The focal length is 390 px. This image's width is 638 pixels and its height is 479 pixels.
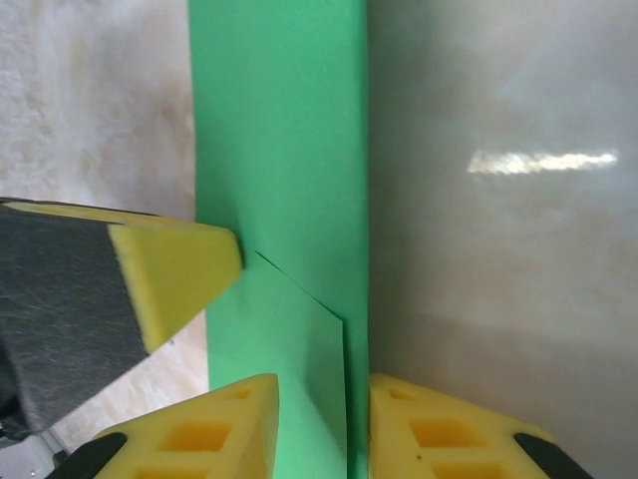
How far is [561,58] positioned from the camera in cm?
6.4

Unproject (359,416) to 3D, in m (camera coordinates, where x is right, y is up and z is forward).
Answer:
(0.009, -0.040, 0.091)

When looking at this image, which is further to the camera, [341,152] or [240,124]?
[240,124]

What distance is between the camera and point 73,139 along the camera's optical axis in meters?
0.212

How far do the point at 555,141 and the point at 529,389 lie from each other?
0.156ft

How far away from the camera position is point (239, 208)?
11.8cm

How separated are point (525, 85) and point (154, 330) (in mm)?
94

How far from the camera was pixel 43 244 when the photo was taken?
8.3 centimetres

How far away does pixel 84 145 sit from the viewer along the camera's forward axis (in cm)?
20.3

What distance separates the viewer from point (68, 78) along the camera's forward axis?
0.201 m

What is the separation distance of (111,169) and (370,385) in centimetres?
16.5

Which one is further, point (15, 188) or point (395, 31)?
point (15, 188)

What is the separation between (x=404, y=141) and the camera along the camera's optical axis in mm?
85

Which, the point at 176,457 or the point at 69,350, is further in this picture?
the point at 69,350

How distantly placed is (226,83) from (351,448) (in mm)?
103

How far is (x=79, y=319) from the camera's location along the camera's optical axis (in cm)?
8.8

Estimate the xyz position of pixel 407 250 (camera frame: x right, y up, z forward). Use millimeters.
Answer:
(20, -2, 89)
